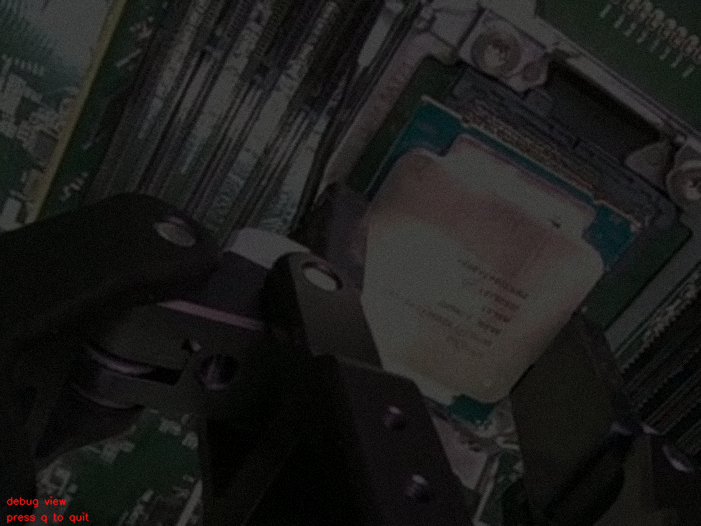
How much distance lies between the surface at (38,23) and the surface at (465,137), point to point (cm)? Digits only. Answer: 8
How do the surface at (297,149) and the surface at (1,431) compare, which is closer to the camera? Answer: surface at (1,431)
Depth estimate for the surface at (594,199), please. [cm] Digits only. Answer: 16
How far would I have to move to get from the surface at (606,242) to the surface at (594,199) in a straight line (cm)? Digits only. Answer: 1
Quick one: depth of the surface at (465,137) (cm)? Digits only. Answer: 15
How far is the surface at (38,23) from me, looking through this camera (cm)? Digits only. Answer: 16
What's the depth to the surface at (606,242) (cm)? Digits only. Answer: 16
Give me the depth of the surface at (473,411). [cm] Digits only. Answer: 17
